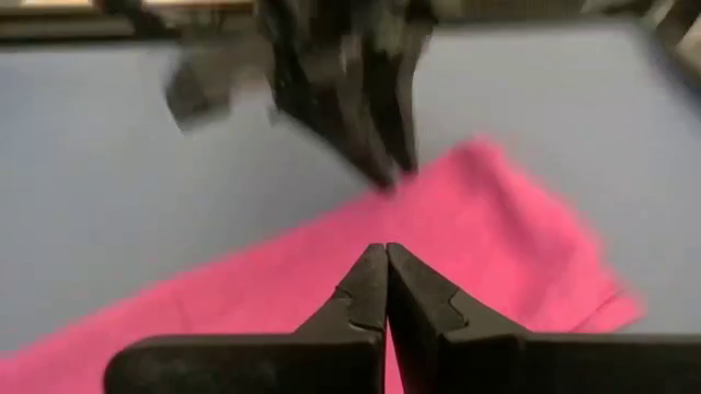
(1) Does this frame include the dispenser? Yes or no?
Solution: No
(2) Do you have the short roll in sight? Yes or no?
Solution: No
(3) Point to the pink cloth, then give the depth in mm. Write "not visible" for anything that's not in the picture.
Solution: (494, 229), 220 mm
